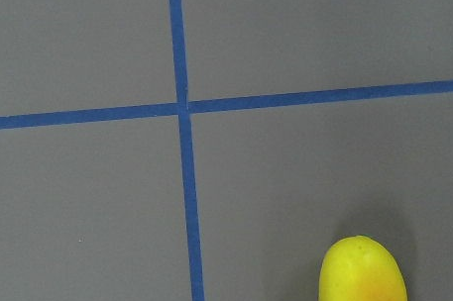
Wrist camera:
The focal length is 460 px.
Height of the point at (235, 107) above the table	0 centimetres
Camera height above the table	29 centimetres
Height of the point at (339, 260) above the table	2 centimetres
